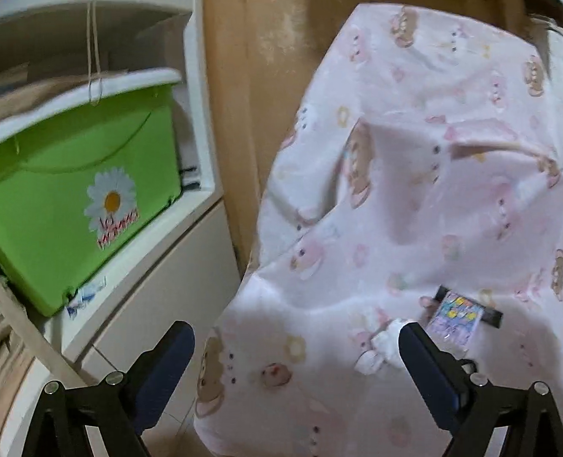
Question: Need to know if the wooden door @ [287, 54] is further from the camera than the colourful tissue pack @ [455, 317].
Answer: yep

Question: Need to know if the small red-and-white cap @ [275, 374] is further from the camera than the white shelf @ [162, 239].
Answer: nope

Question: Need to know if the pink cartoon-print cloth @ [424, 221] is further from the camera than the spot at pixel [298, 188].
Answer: nope

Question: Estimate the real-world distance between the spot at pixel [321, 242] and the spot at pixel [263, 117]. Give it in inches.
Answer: 19.5 inches

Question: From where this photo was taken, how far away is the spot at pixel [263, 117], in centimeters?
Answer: 63.1 centimeters

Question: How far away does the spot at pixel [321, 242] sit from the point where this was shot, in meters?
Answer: 0.248 meters

